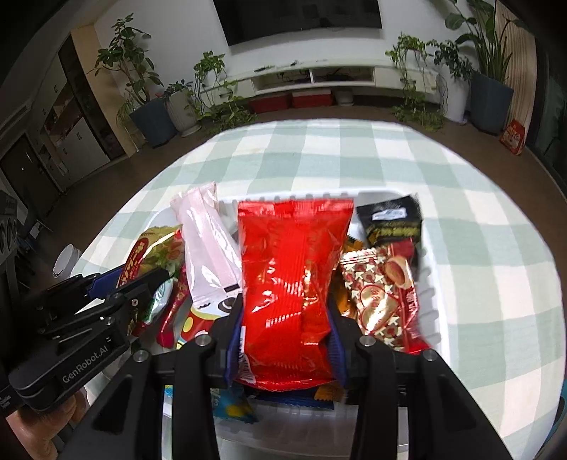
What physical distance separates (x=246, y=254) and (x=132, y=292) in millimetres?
82

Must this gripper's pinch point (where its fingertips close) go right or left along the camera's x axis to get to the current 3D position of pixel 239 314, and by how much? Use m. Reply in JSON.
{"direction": "left", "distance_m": 0.021}

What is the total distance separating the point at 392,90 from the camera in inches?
52.72

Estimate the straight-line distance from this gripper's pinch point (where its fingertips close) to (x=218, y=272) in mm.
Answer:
48

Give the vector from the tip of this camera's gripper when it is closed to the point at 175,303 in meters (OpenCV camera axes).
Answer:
(-0.079, 0.005, 0.008)

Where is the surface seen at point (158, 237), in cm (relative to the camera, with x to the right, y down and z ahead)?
(-9.7, -0.6, 14.8)

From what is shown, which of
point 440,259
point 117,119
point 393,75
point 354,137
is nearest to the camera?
point 440,259

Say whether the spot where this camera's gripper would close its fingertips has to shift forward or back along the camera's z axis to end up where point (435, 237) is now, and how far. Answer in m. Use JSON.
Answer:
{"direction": "forward", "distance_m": 0.036}

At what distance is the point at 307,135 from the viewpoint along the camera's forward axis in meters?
0.305

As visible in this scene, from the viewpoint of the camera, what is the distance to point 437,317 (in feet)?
0.338

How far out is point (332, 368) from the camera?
78 mm

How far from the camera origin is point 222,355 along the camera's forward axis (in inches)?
2.73

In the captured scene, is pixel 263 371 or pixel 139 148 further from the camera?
pixel 139 148

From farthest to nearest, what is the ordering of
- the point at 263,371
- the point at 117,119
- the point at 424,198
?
the point at 117,119
the point at 424,198
the point at 263,371

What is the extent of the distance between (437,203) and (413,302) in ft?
0.484

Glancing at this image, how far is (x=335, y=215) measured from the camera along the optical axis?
114mm

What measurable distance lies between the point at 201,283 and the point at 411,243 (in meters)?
0.140

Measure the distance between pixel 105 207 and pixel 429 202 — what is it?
2311 mm

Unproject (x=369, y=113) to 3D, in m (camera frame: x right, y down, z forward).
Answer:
(0.680, -1.058, 1.393)

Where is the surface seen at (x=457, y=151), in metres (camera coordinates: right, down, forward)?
(1.140, -0.623, 0.979)

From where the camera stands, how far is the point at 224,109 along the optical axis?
1.639 m

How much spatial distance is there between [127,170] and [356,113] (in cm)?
242.5

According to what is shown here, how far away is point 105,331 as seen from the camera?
0.073 metres

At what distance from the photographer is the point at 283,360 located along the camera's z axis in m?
0.081

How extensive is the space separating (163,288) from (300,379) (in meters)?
0.109

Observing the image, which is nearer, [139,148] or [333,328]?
[333,328]

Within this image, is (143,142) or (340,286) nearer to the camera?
(340,286)
